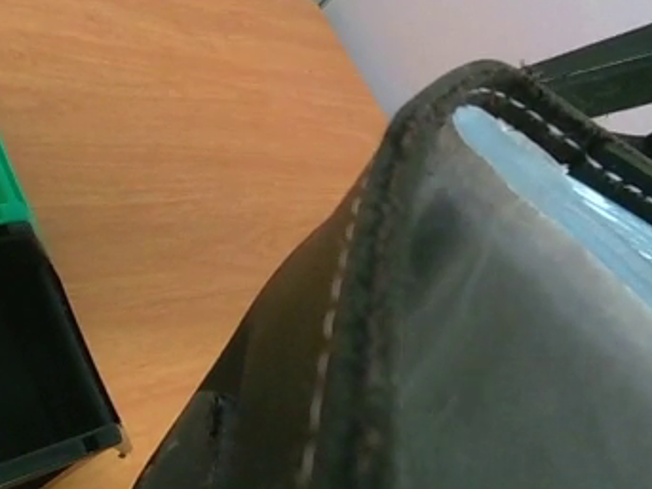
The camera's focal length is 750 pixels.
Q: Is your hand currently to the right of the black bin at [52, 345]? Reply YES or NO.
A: YES
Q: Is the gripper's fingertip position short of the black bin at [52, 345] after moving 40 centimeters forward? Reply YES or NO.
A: NO
